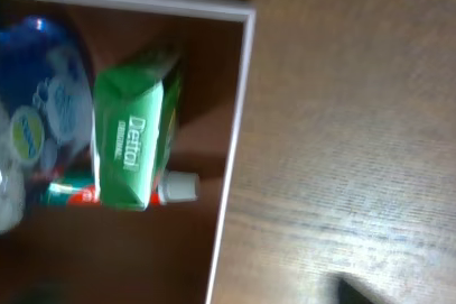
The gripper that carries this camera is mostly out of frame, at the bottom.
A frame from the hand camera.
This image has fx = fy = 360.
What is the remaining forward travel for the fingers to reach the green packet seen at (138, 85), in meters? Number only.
0.06
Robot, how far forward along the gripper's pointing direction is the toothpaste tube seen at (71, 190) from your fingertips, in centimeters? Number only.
14
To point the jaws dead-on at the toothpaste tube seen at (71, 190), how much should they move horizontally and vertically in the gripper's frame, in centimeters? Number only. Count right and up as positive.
[-8, -5]
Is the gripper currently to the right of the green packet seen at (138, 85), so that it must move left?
Yes.
